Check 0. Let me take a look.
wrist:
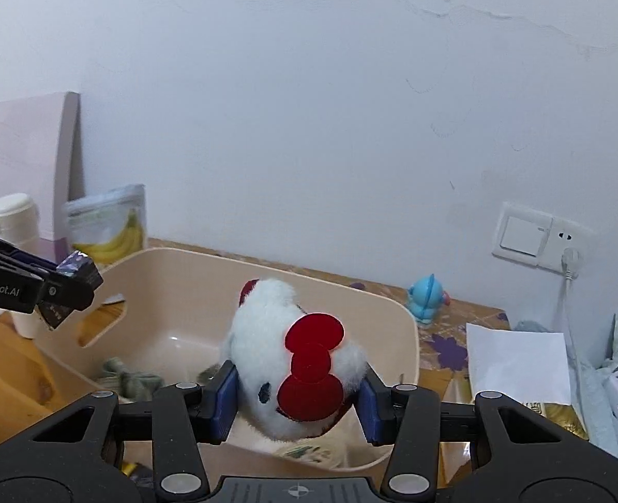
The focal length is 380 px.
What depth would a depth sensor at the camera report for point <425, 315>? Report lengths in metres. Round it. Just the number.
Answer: 0.53
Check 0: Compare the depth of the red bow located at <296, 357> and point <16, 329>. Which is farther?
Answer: point <16, 329>
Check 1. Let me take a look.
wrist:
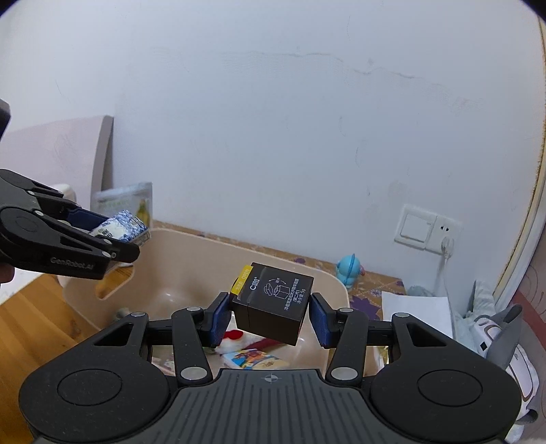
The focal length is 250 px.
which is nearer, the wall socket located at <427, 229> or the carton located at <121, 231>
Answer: carton
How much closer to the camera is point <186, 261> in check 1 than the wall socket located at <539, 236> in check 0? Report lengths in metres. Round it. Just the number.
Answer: 0.17
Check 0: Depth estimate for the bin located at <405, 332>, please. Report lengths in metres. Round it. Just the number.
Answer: 0.33
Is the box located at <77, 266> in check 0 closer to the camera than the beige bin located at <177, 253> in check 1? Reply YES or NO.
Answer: YES
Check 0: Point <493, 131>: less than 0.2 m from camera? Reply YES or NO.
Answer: NO
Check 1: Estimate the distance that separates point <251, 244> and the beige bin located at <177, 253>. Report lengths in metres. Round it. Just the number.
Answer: 0.27
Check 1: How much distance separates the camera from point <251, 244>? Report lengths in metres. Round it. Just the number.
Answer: 0.62
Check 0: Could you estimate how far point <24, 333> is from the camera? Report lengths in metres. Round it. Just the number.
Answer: 0.39
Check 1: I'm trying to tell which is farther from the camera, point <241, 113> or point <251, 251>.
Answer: point <241, 113>
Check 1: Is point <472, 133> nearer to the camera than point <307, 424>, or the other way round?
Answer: point <307, 424>
